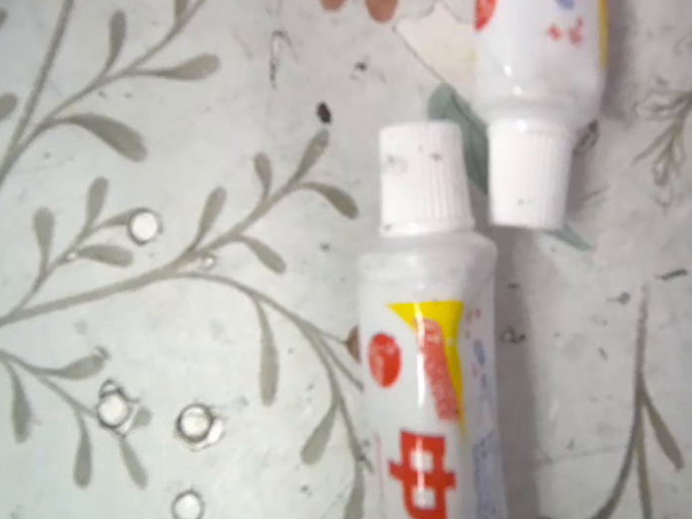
how far the white toothpaste tube at pixel x=429, y=463 from pixel x=328, y=371
Reply in plain English. Best guess: 0.029 m.
Distance between pixel x=66, y=36 and pixel x=270, y=407 please
Reply in plain English. It's about 0.063 m.
From the camera, how far is the white toothpaste tube at pixel x=429, y=463? Reply in plain English. I'd estimate 0.078 m.
Tell me the distance from the camera to pixel x=308, y=486. Reply in plain English. Its depth is about 0.103 m.
Pick the nearer of pixel x=664, y=148 and pixel x=66, y=36. Reply in plain English. Looks like pixel x=664, y=148.
How much distance separates the camera from pixel x=390, y=373? Reply in plain English. Pixel x=390, y=373 sits about 0.080 m away.
Give me the direct distance from pixel x=390, y=373 to pixel x=308, y=486. Reply in plain English. Approximately 0.032 m.
Distance from pixel x=664, y=148 to pixel x=663, y=308? Reply in plain English. 0.023 m or so.
